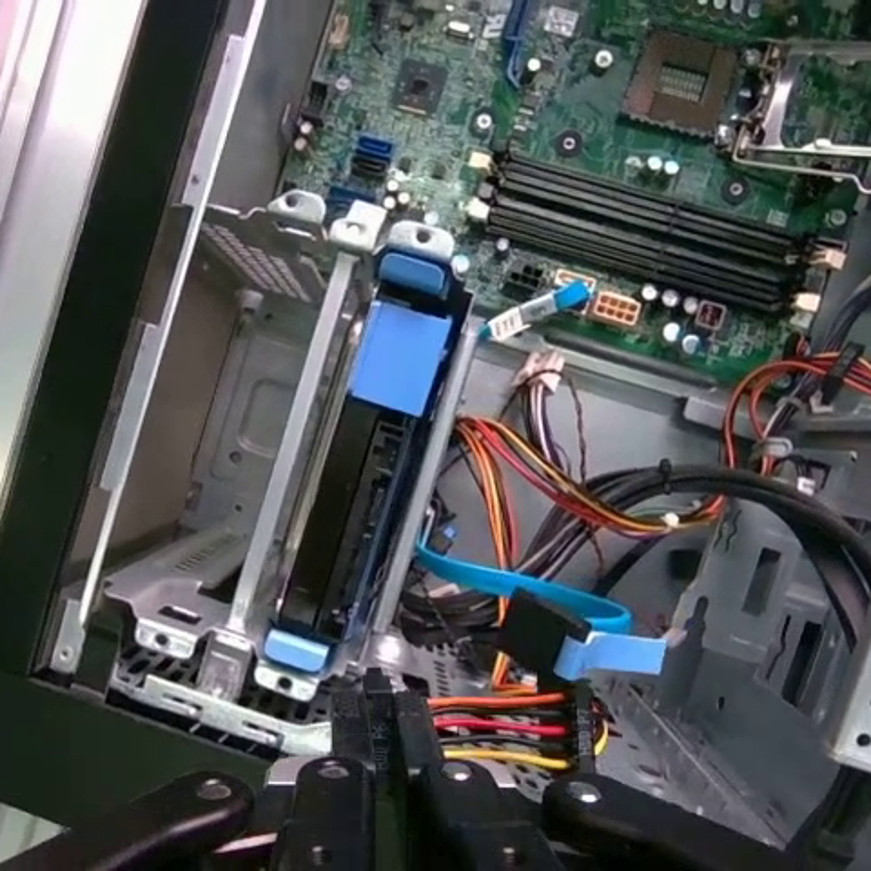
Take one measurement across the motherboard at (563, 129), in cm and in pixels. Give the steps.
Real size ≈ 24.6 cm
Edge pixels: (318, 65), (854, 207)
Size in the image = √((854 - 318)² + (207 - 65)²) = 554 px
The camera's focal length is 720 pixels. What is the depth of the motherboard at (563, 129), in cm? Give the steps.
Distance = focal length × real size / size in the image = 720 × 24.6 / 554 = 32.0 cm
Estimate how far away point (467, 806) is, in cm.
10.0
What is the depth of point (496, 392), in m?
0.338
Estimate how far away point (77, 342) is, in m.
0.182
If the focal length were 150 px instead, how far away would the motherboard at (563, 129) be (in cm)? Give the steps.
Distance = focal length × real size / size in the image = 150 × 24.6 / 554 = 6.7 cm
